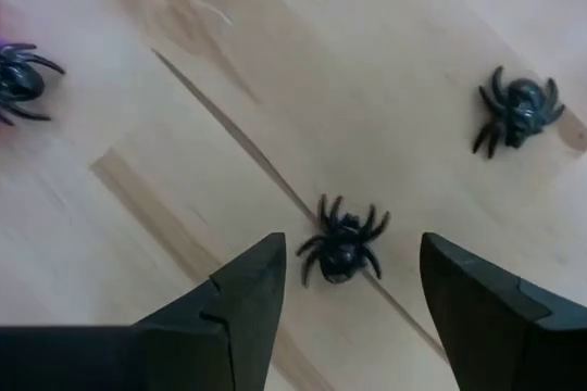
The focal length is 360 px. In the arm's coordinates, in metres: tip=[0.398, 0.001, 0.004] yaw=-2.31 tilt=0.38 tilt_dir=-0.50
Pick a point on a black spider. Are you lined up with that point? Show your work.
Black spider: pixel (342, 244)
Spot straight below the gripper: (359, 250)
Gap right in the picture: about -0.006 m
Gap up in the picture: about 0.002 m
Picture right, in the arm's axes = (cos(yaw), sin(yaw)) = (cos(-2.31), sin(-2.31)) = (-0.674, -0.739)
Picture up, in the arm's axes = (-sin(yaw), cos(yaw)) = (0.739, -0.674)
Move = gap right * picture right + gap up * picture up = -0.006 * (-0.674, -0.739) + 0.002 * (0.739, -0.674) = (0.006, 0.003) m
Goal = tip + move = (0.398, 0.001) + (0.006, 0.003) = (0.404, 0.004) m
Length of the move = sqrt(0.006^2 + 0.003^2) = 0.007 m
Lined up (within 0.02 m)? 0.007 < 0.02, so yes
